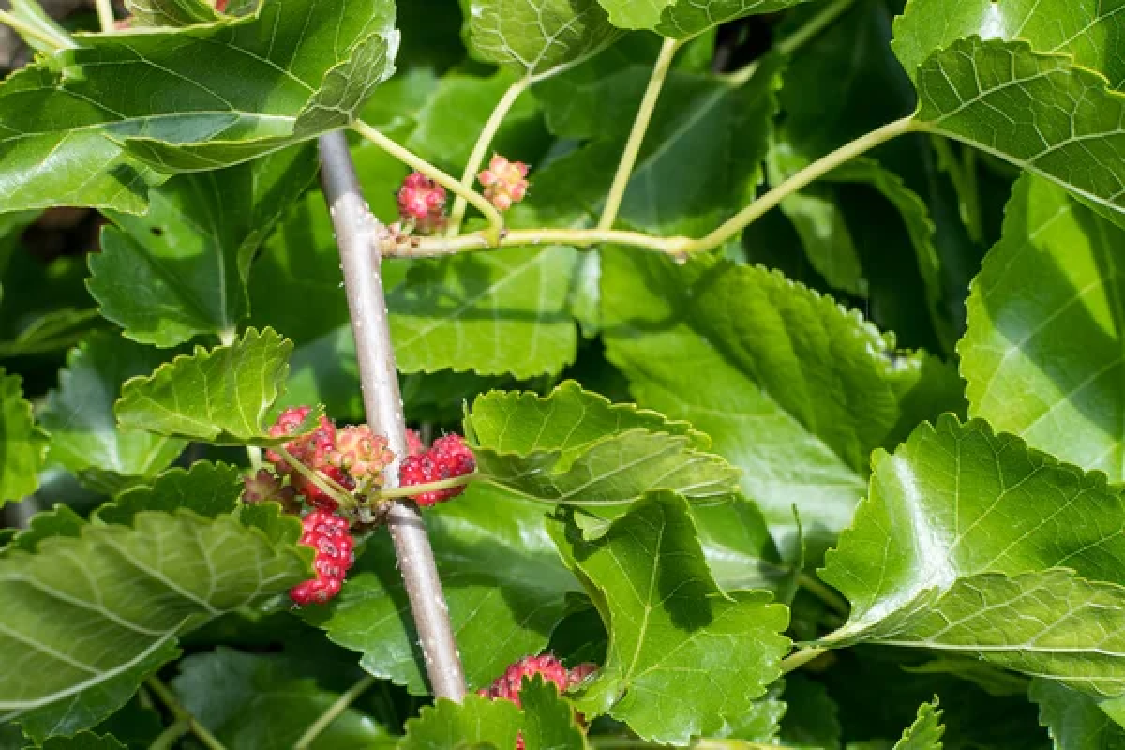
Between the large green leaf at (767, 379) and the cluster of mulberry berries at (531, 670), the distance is 118 mm.
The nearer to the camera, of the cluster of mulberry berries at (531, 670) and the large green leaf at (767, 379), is the cluster of mulberry berries.
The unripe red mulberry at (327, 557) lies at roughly 434 mm from the camera.
